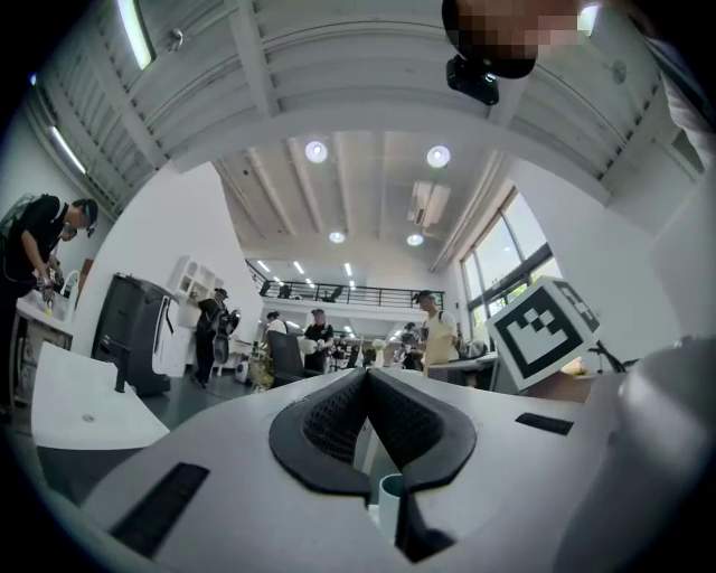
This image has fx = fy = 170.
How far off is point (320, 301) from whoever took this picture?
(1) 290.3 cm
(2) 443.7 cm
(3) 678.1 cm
(3) 678.1 cm
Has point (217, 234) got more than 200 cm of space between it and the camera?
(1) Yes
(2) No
(1) Yes
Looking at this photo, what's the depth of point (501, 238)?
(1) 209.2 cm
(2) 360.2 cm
(2) 360.2 cm
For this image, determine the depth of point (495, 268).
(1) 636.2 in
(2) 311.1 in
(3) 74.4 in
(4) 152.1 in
(4) 152.1 in
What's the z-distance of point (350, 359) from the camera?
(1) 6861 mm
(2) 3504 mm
(2) 3504 mm
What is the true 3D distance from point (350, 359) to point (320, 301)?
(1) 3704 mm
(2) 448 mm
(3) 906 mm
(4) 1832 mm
(1) 3704 mm
